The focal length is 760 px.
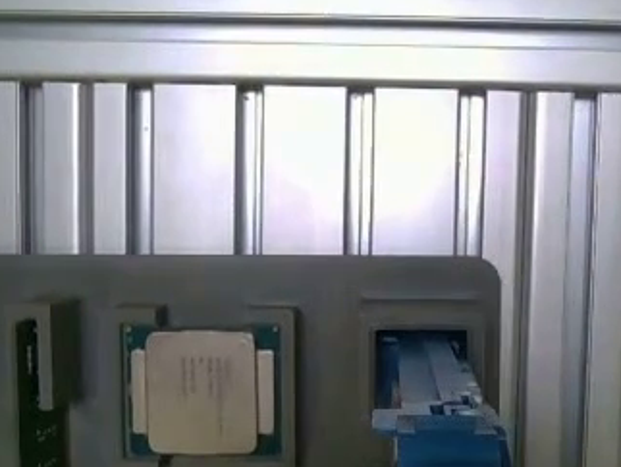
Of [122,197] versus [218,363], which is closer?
[218,363]

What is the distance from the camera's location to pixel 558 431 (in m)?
0.26

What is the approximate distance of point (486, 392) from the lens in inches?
10.32

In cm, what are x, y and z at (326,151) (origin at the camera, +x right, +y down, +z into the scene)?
(0.6, -2.9, 27.1)

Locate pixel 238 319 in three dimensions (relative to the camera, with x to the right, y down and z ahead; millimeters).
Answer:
(-25, 30, 268)

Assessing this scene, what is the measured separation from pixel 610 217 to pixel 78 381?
19.8 centimetres

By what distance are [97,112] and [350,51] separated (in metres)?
0.09

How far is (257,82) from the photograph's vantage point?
0.27 meters

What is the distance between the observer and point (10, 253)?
283 millimetres

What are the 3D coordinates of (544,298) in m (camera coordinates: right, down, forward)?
(0.083, 0.023, 0.262)

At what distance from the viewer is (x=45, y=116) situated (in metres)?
0.28

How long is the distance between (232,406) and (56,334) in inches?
2.48

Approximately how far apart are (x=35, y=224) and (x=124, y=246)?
35 millimetres

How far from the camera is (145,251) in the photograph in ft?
0.92

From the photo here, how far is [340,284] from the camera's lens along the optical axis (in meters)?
0.27

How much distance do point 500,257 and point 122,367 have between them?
5.41 inches

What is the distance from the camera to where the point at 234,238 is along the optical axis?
0.902 feet

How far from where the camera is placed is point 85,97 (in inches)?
11.07

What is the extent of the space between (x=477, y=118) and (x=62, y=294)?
6.26 inches
